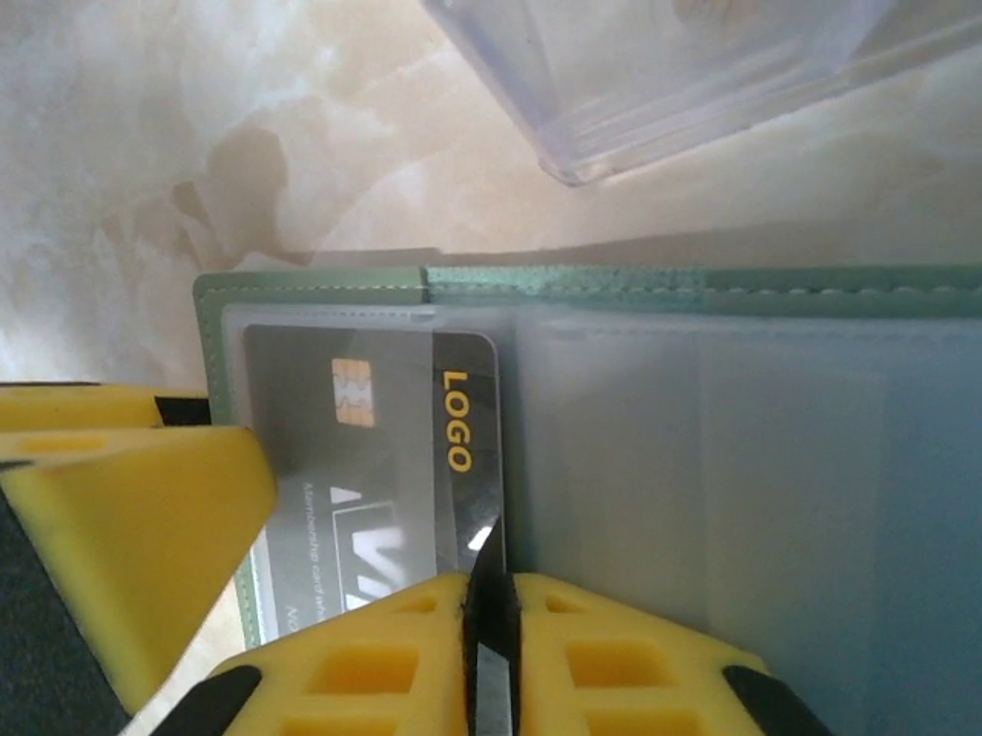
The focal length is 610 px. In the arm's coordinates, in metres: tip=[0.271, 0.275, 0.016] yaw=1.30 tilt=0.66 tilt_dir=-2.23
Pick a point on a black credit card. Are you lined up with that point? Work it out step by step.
Black credit card: pixel (384, 460)
Where the gripper would land if it went straight down: (495, 602)
Gap right in the image ≈ -0.019 m
Gap up in the image ≈ 0.021 m
Image right, in the arm's axes = (cos(yaw), sin(yaw)) = (cos(1.30), sin(1.30)) = (0.267, 0.964)
Image up, in the arm's axes = (-sin(yaw), cos(yaw)) = (-0.964, 0.267)
Move = gap right × image right + gap up × image up = -0.019 × (0.267, 0.964) + 0.021 × (-0.964, 0.267) = (-0.025, -0.013) m
New position = tip + move = (0.271, 0.275) + (-0.025, -0.013) = (0.246, 0.262) m
Distance to move = √((-0.025)² + (-0.013)²) = 0.028 m
Lined up (within 0.02 m)? 0.028 ≥ 0.02, so no
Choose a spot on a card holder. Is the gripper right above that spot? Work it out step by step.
Card holder: pixel (307, 287)
Where the gripper would land if it went straight down: (495, 602)
Gap right in the image ≈ -0.036 m
Gap up in the image ≈ 0.047 m
Image right, in the arm's axes = (cos(yaw), sin(yaw)) = (cos(1.30), sin(1.30)) = (0.267, 0.964)
Image up, in the arm's axes = (-sin(yaw), cos(yaw)) = (-0.964, 0.267)
Move = gap right × image right + gap up × image up = -0.036 × (0.267, 0.964) + 0.047 × (-0.964, 0.267) = (-0.055, -0.022) m
New position = tip + move = (0.271, 0.275) + (-0.055, -0.022) = (0.216, 0.253) m
Distance to move = √((-0.055)² + (-0.022)²) = 0.059 m
Lined up (within 0.02 m)? 0.059 ≥ 0.02, so no
